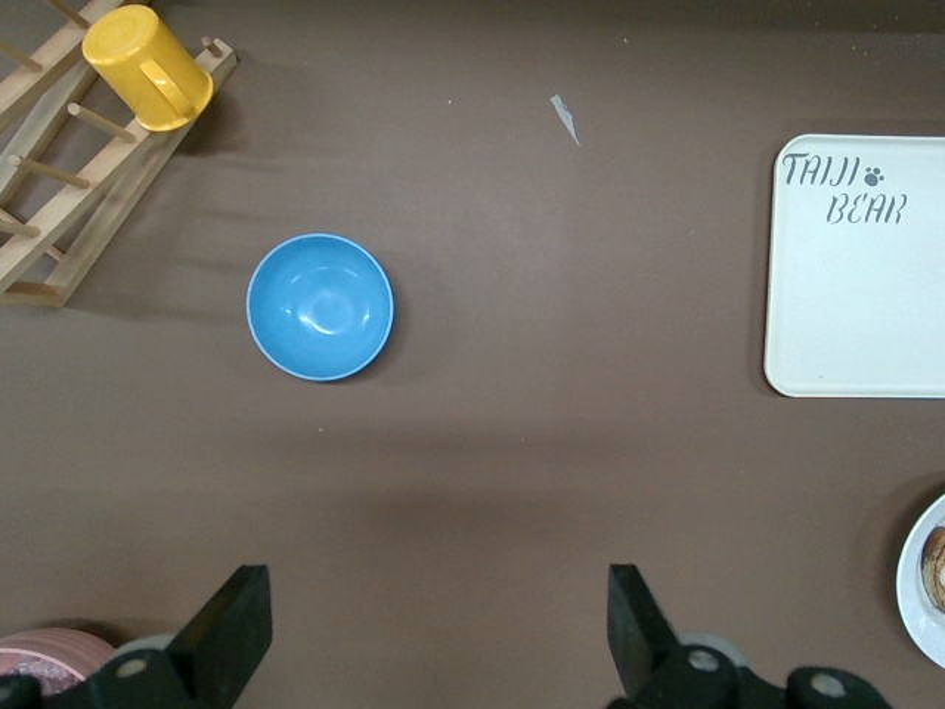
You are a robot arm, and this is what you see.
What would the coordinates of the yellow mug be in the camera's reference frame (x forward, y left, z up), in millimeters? (440, 270, 245)
